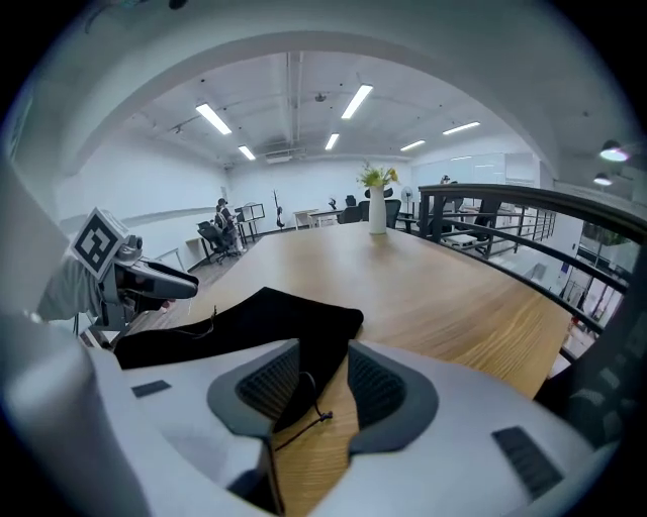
Looking through the camera, point (346, 299) is about 283 millimeters away.
In the real scene, point (289, 218) and point (346, 299) are separated by 5801 millimeters, point to point.
The direct distance between point (388, 214) and point (452, 314) works out to 1672 millimeters.
The real-world distance between point (188, 213) and point (331, 262) is approximately 4322 millimeters.
Point (452, 314) sits 197 millimeters from the camera.
Checking point (188, 213) against point (197, 322), the one with less depth is point (197, 322).
The camera sees point (289, 218) at a depth of 5629 millimeters.
